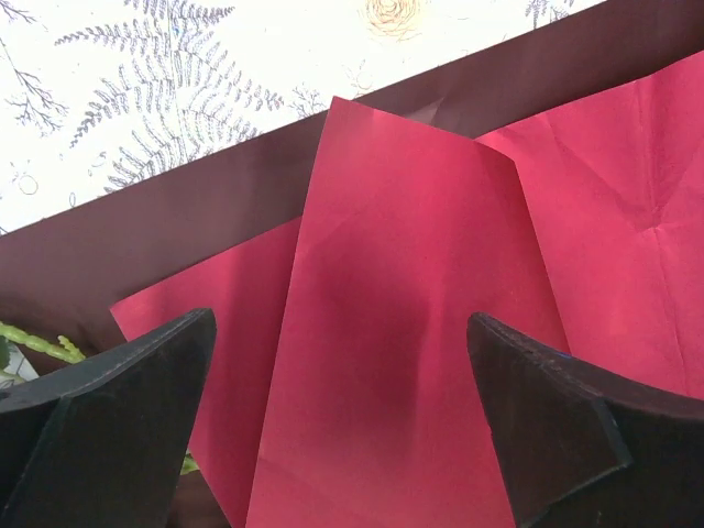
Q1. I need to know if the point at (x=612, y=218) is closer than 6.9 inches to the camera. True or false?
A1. false

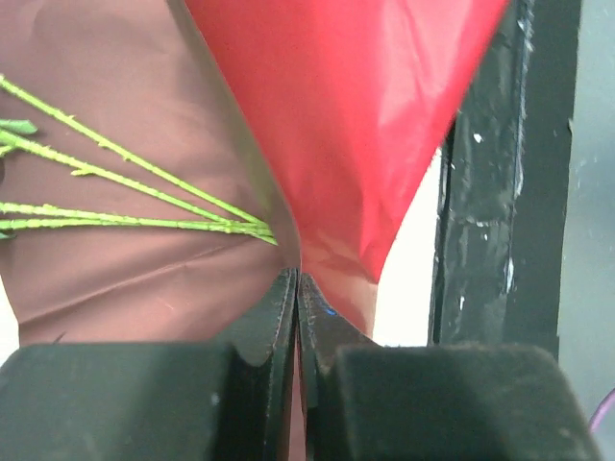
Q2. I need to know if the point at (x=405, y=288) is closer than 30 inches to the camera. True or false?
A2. true

